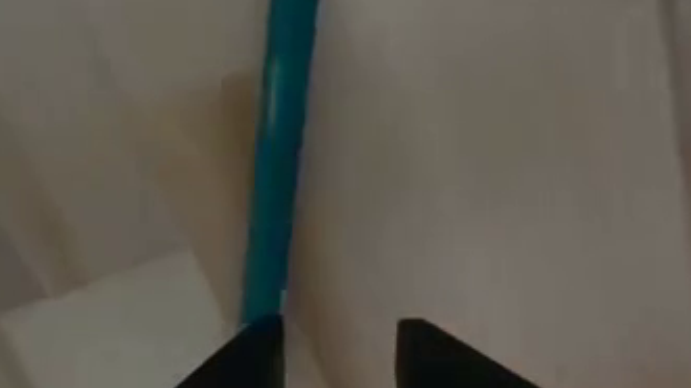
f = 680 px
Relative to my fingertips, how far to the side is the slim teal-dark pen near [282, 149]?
0.5 inches to the left
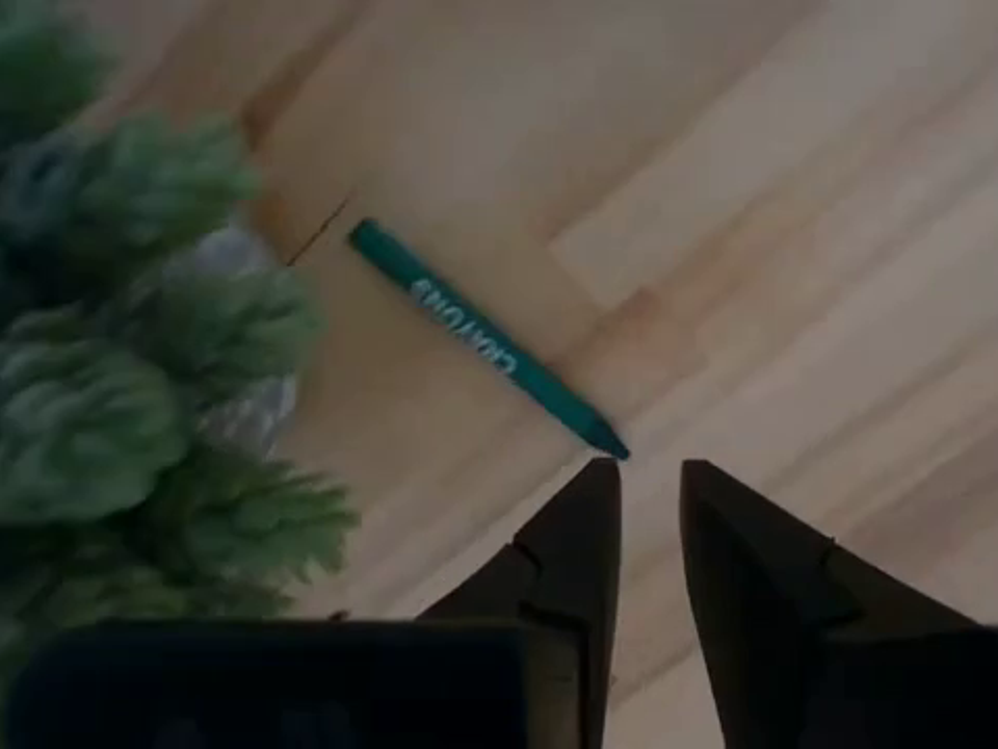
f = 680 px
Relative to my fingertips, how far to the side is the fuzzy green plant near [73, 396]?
2.6 inches to the left
